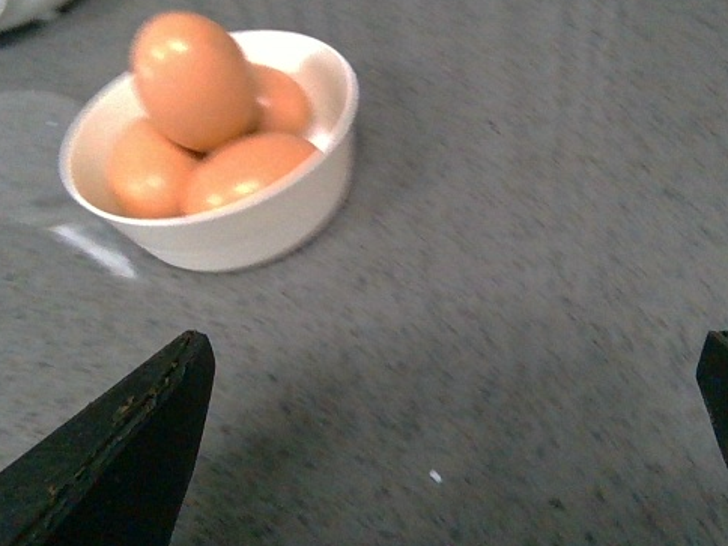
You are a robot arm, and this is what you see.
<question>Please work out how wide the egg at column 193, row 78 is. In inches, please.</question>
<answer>Approx. 1.6 inches</answer>
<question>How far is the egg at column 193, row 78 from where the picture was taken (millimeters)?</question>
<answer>Approx. 211 millimeters</answer>
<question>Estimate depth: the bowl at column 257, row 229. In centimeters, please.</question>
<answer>Approx. 21.6 centimeters</answer>
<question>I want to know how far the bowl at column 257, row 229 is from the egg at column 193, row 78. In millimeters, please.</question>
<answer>Approx. 58 millimeters</answer>
